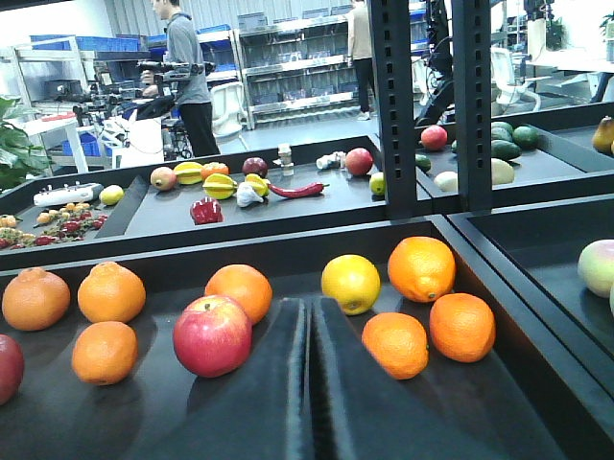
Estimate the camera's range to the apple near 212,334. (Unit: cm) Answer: 55.9cm
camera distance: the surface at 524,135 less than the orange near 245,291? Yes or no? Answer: no
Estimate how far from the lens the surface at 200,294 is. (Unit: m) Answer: 0.810m
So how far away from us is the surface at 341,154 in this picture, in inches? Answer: 59.6in
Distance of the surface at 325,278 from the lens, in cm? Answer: 68.0cm
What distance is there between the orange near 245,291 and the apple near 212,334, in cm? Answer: 10.6cm
